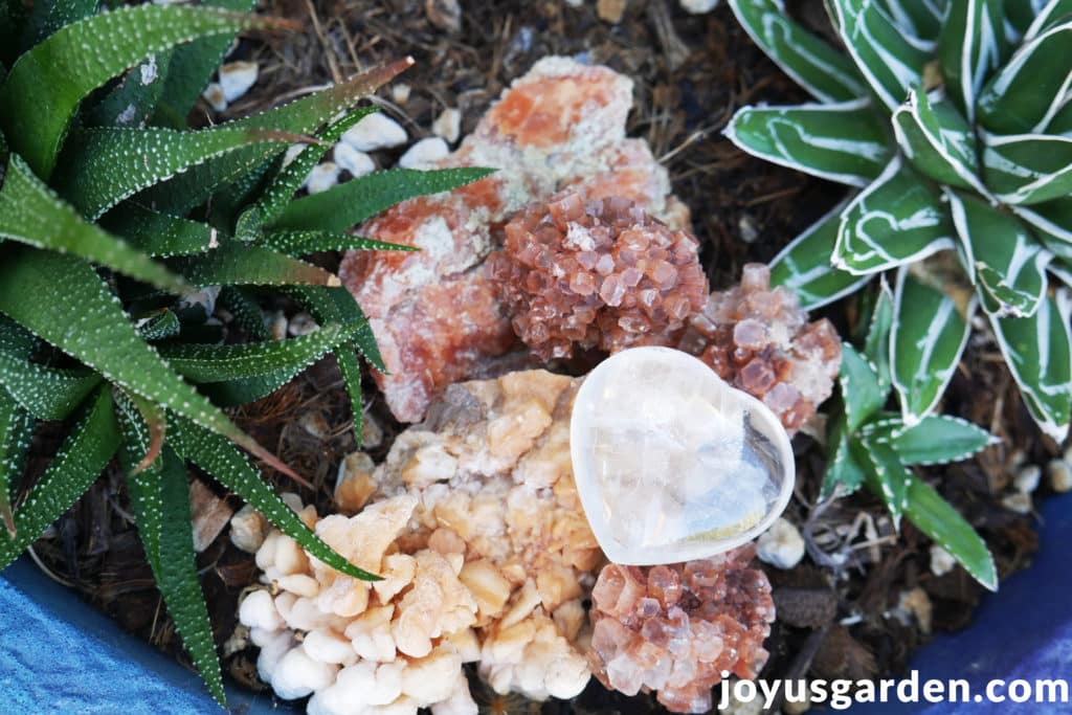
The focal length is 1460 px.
Decide: the small white stone seen at (375, 133) or the peach colored crystal seen at (469, 221), larger in actual size. Judging true size, the larger of the small white stone seen at (375, 133) and the peach colored crystal seen at (469, 221) is the peach colored crystal.
Estimate the heart-shaped crystal seen at (674, 459)'s real width, not how big it looks in the image. Roughly is fine. The estimated width of the heart-shaped crystal seen at (674, 459) is 59 mm.
How long is the variegated agave plant seen at (900, 448)? Roughly is fine. The maximum extent of the variegated agave plant seen at (900, 448) is roughly 80 mm.
